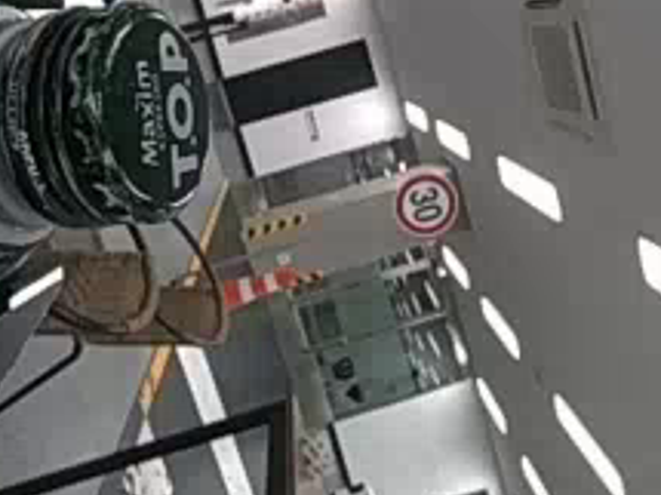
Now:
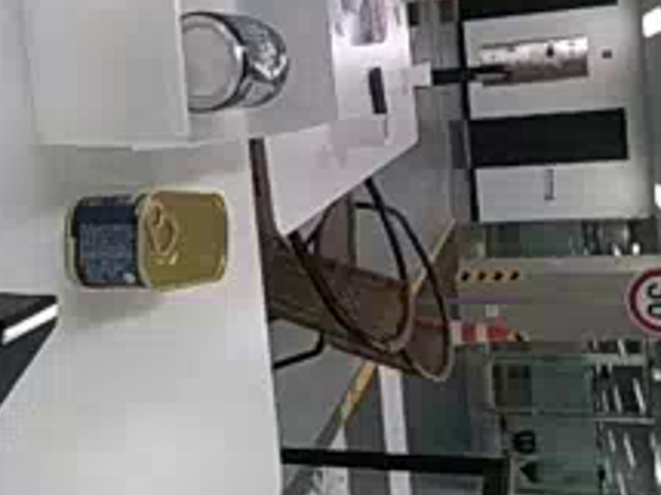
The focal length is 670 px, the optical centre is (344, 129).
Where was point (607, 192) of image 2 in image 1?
[366, 120]
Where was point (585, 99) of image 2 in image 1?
[328, 38]
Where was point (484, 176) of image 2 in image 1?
[249, 132]
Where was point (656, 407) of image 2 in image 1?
[446, 299]
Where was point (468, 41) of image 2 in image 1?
[205, 1]
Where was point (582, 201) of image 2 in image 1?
[346, 134]
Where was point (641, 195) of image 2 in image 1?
[395, 116]
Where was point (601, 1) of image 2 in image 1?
out of view
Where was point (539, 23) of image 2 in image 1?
out of view
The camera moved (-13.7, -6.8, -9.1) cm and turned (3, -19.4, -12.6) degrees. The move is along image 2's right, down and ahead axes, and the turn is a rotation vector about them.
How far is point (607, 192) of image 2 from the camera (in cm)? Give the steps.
Match in image 1: (366, 120)
Lens distortion: small
Without the rotation = (366, 120) rotated by (-3, 19.4, 12.6) degrees = (601, 187)
Parallax in x = 601 - 607 = -6 px, too small to triangulate
Estimated depth ≈ 823.6 cm
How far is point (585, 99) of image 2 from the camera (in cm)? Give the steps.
Match in image 1: (328, 38)
Lens distortion: small
Without the rotation = (328, 38) rotated by (-3, 19.4, 12.6) degrees = (578, 94)
Parallax in x = 578 - 585 = -7 px, too small to triangulate
Estimated depth ≈ 816.0 cm
